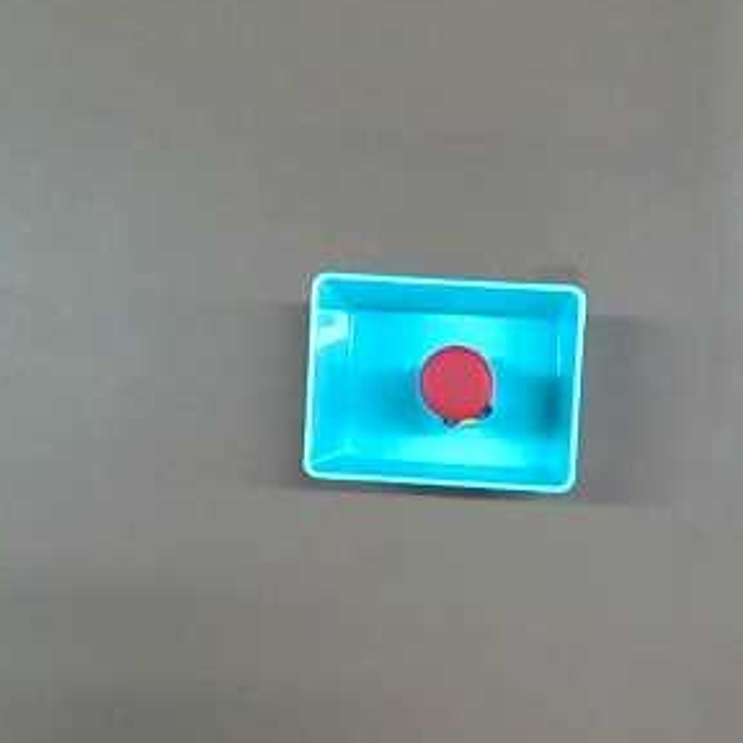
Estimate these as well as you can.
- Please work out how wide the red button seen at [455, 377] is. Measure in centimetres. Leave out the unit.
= 3.7
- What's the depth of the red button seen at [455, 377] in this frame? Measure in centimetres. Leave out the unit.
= 51.4
